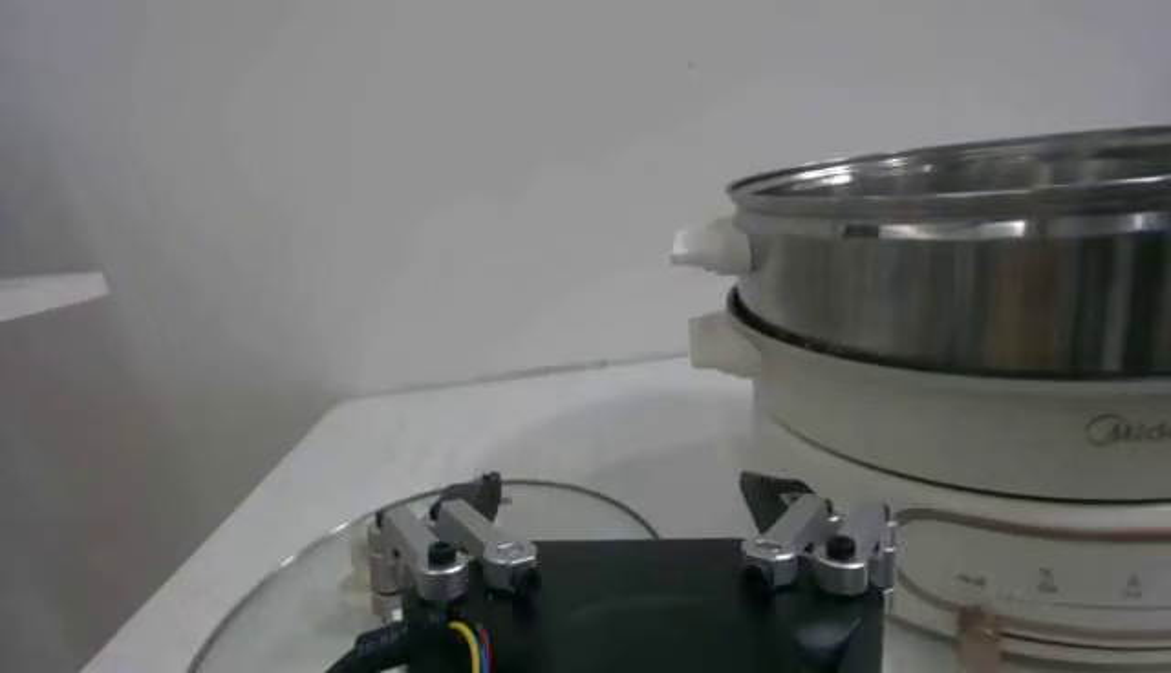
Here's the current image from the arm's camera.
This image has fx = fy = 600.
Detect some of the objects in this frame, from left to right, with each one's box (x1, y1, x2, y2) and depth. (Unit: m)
- glass lid: [188, 479, 657, 673]; 0.376 m
- white electric cooker: [673, 128, 1171, 666]; 0.237 m
- stainless steel steamer pot: [728, 126, 1171, 379]; 0.215 m

